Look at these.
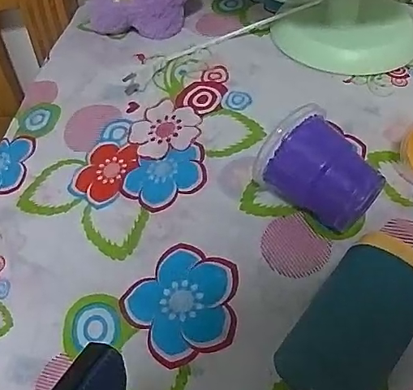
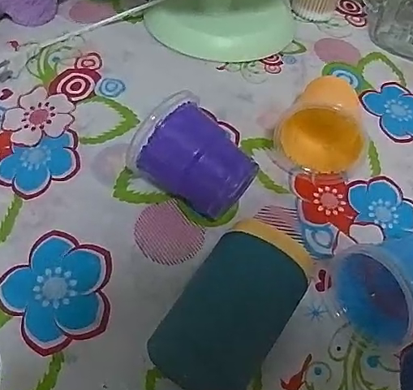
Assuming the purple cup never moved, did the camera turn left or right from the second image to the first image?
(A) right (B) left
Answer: B
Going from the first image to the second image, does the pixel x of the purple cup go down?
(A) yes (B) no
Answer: A
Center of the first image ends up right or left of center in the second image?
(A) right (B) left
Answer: B
